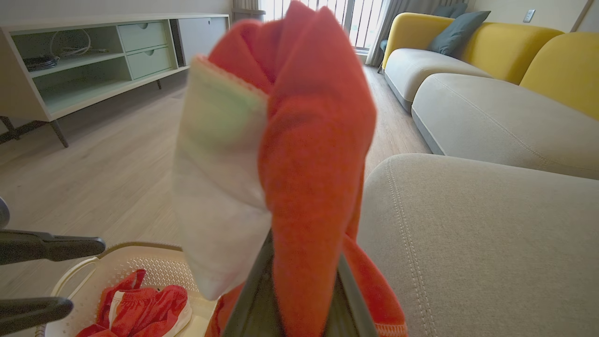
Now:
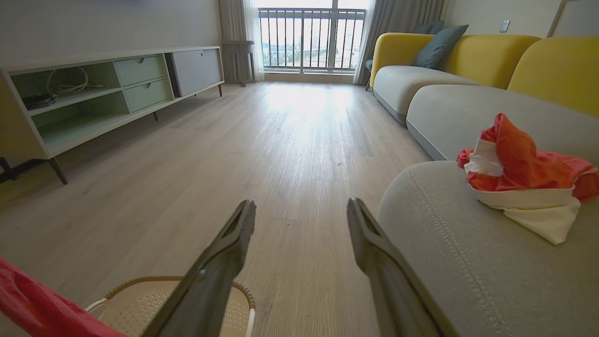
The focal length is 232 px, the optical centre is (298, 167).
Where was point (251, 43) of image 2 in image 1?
[262, 13]
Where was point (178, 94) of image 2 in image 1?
[183, 63]
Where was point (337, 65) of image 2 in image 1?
[351, 43]
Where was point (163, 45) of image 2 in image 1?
[169, 10]
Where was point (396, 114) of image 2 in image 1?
[403, 101]
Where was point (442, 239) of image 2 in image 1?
[399, 230]
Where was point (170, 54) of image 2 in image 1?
[176, 20]
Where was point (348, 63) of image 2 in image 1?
[362, 41]
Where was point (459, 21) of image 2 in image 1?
[482, 6]
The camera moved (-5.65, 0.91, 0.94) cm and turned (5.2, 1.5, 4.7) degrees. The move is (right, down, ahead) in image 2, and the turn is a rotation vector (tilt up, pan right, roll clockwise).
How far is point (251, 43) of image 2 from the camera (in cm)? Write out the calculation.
Same point in image 1: (262, 13)
Lens distortion: small
Corrected for the turn = (262, 13) rotated by (-5.2, -1.5, -4.7) degrees = (247, 44)
Parallax in x = 247 - 251 = -4 px, too small to triangulate
Estimated depth ≈ 312.3 cm
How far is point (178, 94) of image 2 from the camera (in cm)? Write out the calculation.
Same point in image 1: (183, 63)
Lens distortion: small
Corrected for the turn = (183, 63) rotated by (-5.2, -1.5, -4.7) degrees = (172, 96)
Parallax in x = 172 - 178 = -6 px, too small to triangulate
Estimated depth ≈ 178.3 cm
